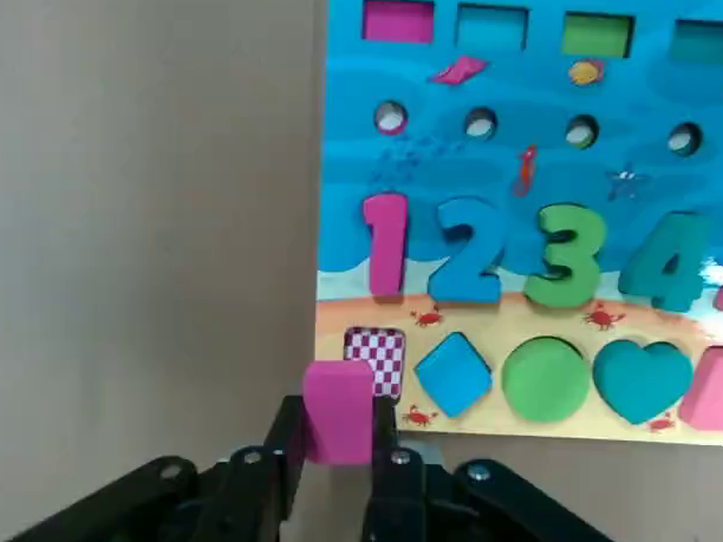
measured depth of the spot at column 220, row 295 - 18.2 cm
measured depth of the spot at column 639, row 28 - 15.5 cm
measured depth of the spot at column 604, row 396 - 17.9 cm
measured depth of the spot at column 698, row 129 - 16.3 cm
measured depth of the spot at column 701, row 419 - 18.3 cm
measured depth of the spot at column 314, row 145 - 17.0 cm
